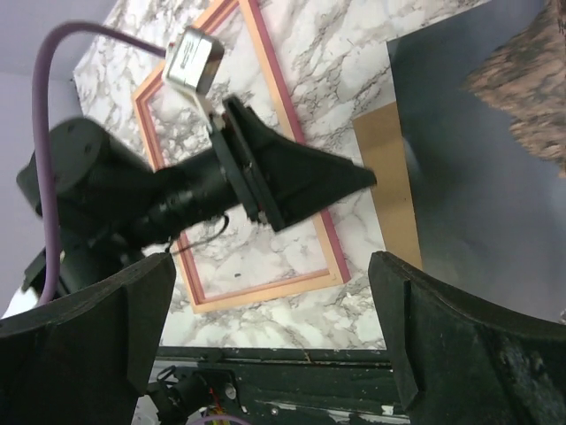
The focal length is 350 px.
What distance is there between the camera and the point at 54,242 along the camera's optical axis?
9.03 inches

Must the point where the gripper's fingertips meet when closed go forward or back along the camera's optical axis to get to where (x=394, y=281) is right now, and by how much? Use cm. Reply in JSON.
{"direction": "back", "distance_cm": 3.1}

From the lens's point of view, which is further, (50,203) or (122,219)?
(122,219)

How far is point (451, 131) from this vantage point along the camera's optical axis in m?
0.34

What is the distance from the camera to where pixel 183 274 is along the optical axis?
2.099 feet

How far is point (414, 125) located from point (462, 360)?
33.1cm

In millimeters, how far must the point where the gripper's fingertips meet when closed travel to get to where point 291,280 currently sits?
358

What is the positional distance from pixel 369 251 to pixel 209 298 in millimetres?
337

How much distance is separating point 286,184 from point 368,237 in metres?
0.20

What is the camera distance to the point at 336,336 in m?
0.47

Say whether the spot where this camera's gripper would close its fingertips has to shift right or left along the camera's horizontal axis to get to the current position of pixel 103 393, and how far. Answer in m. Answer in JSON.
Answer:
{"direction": "left", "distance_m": 0.042}

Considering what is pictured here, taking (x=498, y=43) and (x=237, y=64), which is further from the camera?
(x=237, y=64)

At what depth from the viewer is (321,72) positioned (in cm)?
42.9

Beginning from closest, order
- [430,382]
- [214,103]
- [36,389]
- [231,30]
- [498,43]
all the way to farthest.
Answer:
[36,389], [430,382], [498,43], [231,30], [214,103]

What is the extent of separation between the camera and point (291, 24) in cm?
44.8

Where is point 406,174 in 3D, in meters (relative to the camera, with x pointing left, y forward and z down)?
(-0.131, 0.377, -0.043)

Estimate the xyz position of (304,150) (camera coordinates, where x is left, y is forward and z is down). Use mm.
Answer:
(-14, 250, -46)

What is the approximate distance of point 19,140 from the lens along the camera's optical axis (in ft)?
2.64

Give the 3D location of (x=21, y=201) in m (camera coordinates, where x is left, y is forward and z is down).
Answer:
(0.597, 0.776, -0.029)

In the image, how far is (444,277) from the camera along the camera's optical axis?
0.36 m

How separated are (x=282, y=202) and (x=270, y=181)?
0.02m

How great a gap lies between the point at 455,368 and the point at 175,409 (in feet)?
2.06

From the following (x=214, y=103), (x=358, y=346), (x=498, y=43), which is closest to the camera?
(x=498, y=43)

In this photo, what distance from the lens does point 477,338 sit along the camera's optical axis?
0.224ft

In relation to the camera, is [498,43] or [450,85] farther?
[450,85]

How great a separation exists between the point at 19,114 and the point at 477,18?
3.131 ft

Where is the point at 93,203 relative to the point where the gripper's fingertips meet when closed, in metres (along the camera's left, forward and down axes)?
(0.123, 0.082, -0.027)
